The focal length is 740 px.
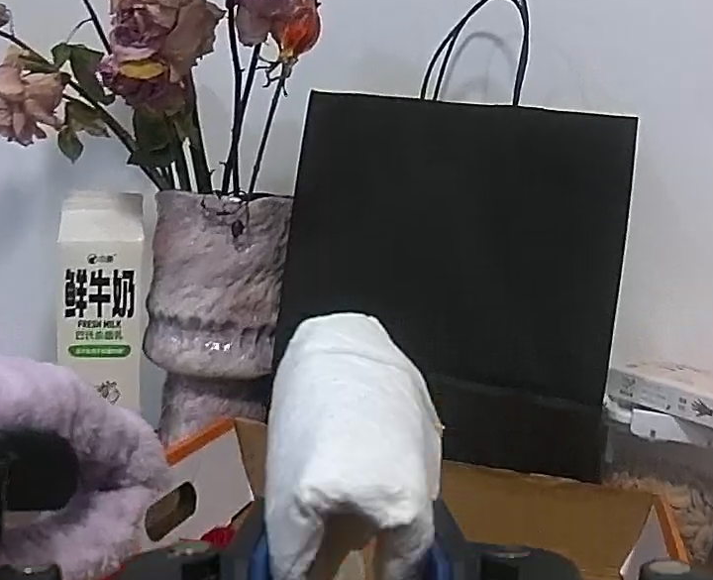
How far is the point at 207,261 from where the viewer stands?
1.881ft

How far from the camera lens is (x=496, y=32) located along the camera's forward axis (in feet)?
2.00

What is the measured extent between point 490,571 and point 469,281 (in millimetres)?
428

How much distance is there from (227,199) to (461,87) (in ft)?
0.75

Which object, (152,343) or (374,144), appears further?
(152,343)

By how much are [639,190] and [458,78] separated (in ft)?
0.60

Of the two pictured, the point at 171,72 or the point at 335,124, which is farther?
the point at 335,124

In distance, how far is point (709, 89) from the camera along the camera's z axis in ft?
1.82

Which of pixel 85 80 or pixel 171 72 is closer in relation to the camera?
pixel 171 72

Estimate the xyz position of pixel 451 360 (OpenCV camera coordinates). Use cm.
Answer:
(6.8, 5.1, 52.9)

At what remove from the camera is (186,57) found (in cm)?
49.8

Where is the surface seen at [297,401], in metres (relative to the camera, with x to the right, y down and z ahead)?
(-0.011, 0.020, 0.134)

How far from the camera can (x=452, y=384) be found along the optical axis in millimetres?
528

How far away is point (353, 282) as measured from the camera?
0.55 metres

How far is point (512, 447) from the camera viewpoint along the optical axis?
51.4cm

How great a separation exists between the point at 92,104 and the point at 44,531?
0.51 meters

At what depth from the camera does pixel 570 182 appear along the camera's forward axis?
0.49 m
